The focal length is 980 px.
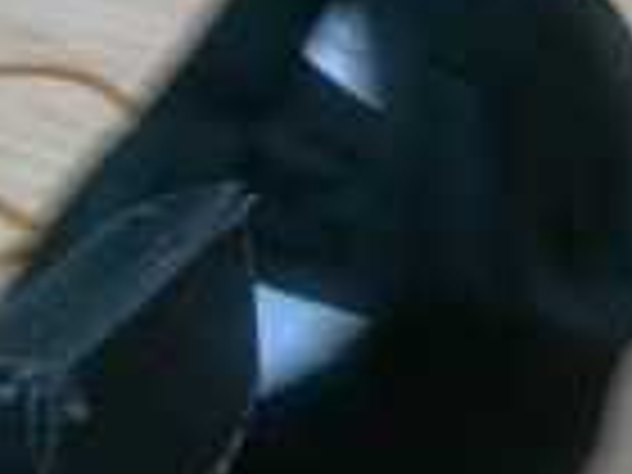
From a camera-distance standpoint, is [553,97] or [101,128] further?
[101,128]

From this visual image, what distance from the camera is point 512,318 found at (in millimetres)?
209

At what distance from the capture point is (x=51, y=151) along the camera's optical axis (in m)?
0.448

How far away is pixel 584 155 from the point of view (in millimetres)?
240

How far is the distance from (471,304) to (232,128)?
6.2 cm

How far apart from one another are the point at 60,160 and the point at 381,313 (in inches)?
10.79

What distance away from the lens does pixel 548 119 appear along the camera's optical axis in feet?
0.741

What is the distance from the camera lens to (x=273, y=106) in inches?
8.41

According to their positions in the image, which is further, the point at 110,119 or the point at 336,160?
the point at 110,119

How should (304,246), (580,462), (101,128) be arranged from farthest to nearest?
1. (101,128)
2. (580,462)
3. (304,246)

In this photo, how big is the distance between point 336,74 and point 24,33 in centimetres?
36.7

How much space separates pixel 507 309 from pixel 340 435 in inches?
1.73

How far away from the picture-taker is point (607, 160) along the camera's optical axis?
0.248m

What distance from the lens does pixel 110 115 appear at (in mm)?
465

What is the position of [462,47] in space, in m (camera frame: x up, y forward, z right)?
(0.042, 0.214, 0.032)

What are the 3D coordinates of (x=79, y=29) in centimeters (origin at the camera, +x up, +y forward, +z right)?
(10.6, 53.6, -11.6)

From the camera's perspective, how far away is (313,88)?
8.32 inches

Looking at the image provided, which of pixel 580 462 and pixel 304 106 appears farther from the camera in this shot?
pixel 580 462

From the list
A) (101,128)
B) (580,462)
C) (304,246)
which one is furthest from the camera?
(101,128)

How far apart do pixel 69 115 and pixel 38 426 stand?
41.6cm

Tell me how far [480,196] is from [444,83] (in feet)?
0.083

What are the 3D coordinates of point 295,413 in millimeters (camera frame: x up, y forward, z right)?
(-36, 207, -3)

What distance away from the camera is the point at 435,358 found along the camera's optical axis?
0.206 meters
